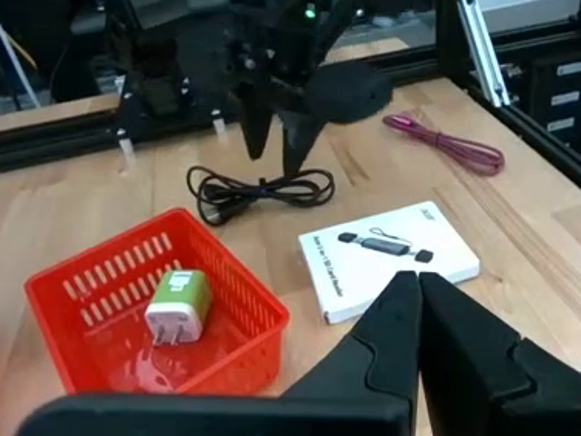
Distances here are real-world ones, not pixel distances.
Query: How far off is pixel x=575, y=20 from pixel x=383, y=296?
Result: Straight-line distance, pixel x=383, y=296 to pixel x=575, y=20: 760 mm.
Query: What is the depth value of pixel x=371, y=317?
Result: The distance between the lens and pixel x=371, y=317 is 80 mm.
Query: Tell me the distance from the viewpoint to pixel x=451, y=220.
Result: In camera coordinates, pixel x=451, y=220 has a depth of 413 mm.
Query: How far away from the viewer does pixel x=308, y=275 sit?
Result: The depth at pixel x=308, y=275 is 390 mm.
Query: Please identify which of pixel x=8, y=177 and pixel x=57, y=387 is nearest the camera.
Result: Pixel x=8, y=177 and pixel x=57, y=387 differ in depth, and the closer of them is pixel x=57, y=387.
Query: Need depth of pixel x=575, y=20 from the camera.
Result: Pixel x=575, y=20 lies at roughly 667 mm from the camera.
